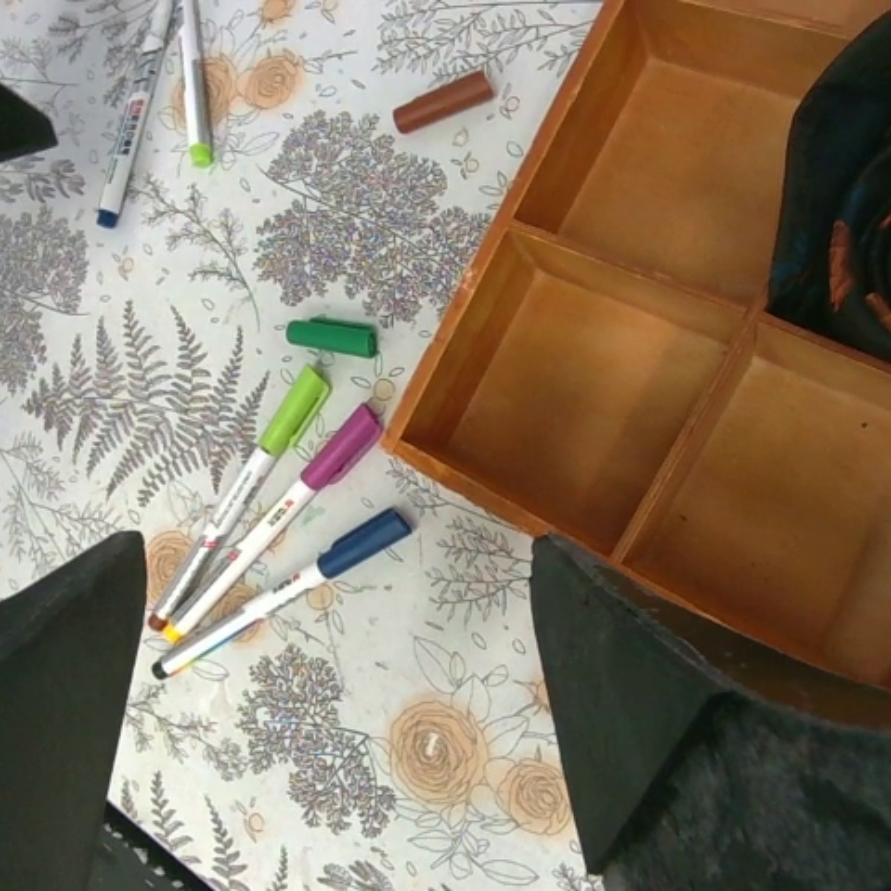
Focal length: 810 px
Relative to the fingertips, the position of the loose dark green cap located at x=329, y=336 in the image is higher.
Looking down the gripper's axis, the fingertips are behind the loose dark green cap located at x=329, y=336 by 175 millimeters.
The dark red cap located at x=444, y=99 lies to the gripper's right.
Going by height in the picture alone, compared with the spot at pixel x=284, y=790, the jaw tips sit higher.
